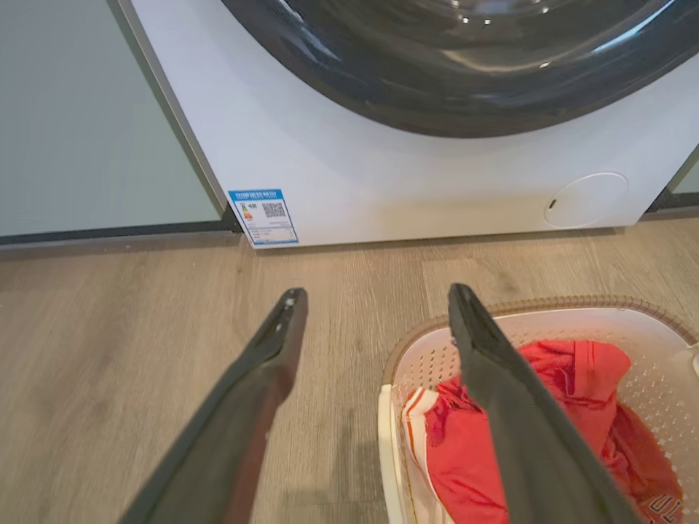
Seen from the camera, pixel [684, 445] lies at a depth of twelve inches.
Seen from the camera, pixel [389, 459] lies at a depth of ten inches.
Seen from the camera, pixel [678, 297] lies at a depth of eighteen inches.
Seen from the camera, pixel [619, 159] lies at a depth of sixteen inches.
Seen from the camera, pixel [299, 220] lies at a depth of twenty inches.
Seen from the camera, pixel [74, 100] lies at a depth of fifteen inches.
